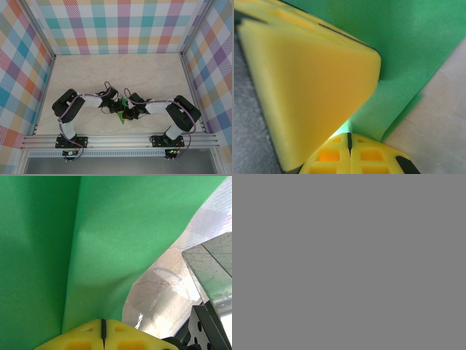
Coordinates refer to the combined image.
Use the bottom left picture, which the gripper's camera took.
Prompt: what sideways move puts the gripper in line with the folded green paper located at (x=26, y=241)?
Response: Left: 2.1 cm.

